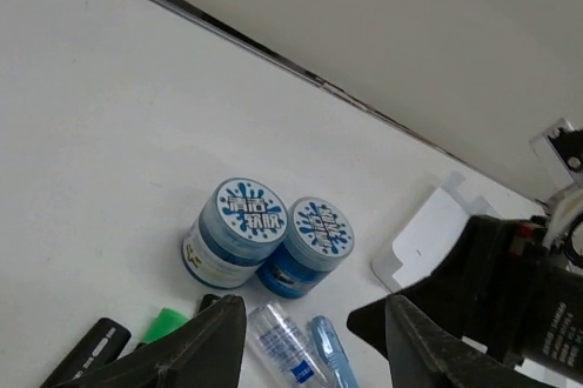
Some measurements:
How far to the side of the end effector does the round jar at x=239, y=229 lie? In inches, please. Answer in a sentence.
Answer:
Laterally, the round jar at x=239, y=229 lies away from the gripper tips by 2.4 inches to the left.
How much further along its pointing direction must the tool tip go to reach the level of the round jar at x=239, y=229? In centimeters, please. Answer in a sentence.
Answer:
The approach-axis offset between the TCP and the round jar at x=239, y=229 is 14.3 centimeters.
